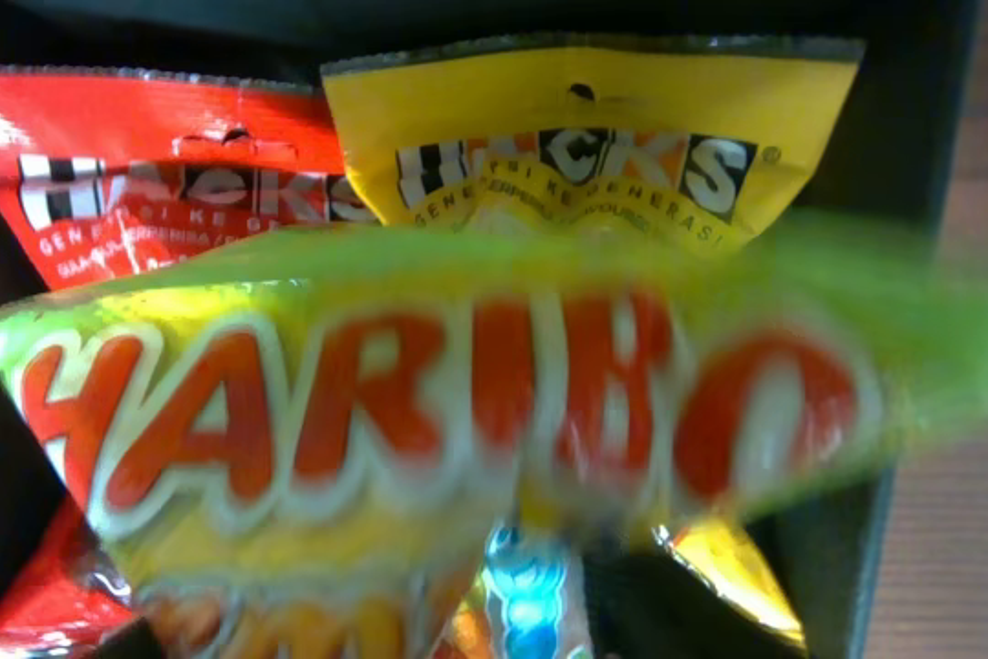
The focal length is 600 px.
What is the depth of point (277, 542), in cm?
6.6
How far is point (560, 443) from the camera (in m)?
0.070
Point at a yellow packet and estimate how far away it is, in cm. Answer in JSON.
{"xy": [577, 134], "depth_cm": 14.1}
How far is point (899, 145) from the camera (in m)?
0.102
